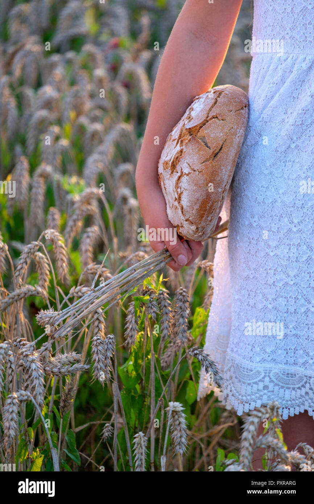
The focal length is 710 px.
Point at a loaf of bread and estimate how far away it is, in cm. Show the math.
Position in the image: (202, 159)
Edges: (181, 235), (226, 85)
Apparent size = √((226 - 181)² + (235 - 85)²) = 157 px
Real size ≈ 23.0 cm
Depth = focal length × real size / apparent size = 710 × 23.0 / 157 = 104.0 cm
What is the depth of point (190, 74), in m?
1.09
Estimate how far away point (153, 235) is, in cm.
112.8
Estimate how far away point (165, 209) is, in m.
1.11
